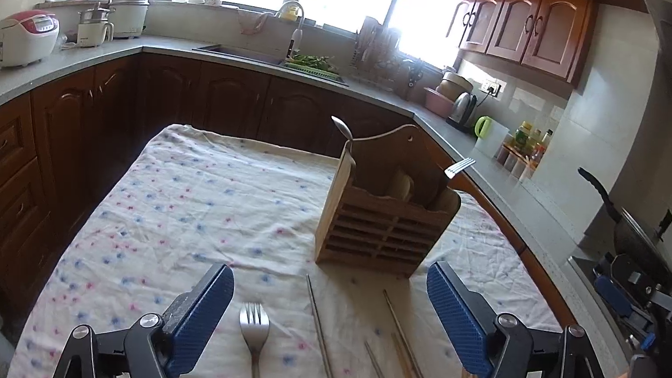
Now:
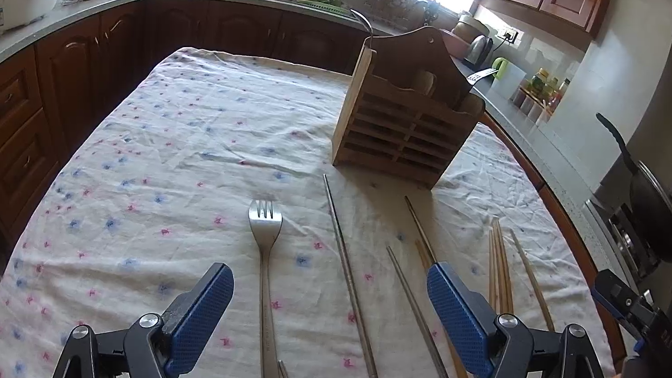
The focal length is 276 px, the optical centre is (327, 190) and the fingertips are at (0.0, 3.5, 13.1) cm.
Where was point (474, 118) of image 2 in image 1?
[449, 214]
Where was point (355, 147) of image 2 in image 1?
[336, 248]
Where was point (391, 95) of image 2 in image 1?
[369, 204]
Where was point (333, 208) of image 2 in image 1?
[315, 309]
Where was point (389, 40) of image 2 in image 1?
[369, 143]
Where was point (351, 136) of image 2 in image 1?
[332, 239]
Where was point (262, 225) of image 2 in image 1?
[252, 330]
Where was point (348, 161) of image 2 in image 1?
[329, 259]
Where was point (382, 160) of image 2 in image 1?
[362, 257]
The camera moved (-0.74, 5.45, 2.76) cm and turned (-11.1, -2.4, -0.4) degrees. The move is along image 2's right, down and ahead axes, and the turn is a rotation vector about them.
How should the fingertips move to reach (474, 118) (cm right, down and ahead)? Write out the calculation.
Same point in image 1: (449, 214)
Lens distortion: too large to triangulate
Estimated depth ~ 27.5 cm
Right of the camera ~ 16.8 cm
Down from the camera ~ -8.2 cm
Offset = (right, down, depth) - fingertips = (16.8, -8.2, 27.5) - (0.0, 3.5, 13.1) = (16.8, -11.7, 14.4) cm
Would closing now pinch that exact spot? no
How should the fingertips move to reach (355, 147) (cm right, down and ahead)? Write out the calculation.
Same point in image 1: (336, 248)
Lens distortion: small
Corrected for the turn = (336, 248) rotated by (11.1, 2.4, 0.4) degrees = (347, 194)
Disparity in y = 194 - 147 = 47 px
Pixels from centre = 194 - 190 = 4 px
Depth = (focal length * move down - pixels from centre * move ahead) / disparity = (276 * 5.45 - 4 * 2.76) / 47 = (1504.2 - 11.04) / 47 = 1493.16 / 47 = 31.8 cm
Right of the camera = (x - centre x) * depth / focal length = (355 - 327) * 31.8 / 276 = 3.2 cm
Down from the camera = (y - centre y) * depth / focal length = (147 - 190) * 31.8 / 276 = -5.0 cm
Offset = (right, down, depth) - fingertips = (3.2, -5.0, 31.8) - (0.0, 3.5, 13.1) = (3.2, -8.5, 18.7) cm
Would closing now pinch that exact spot? no
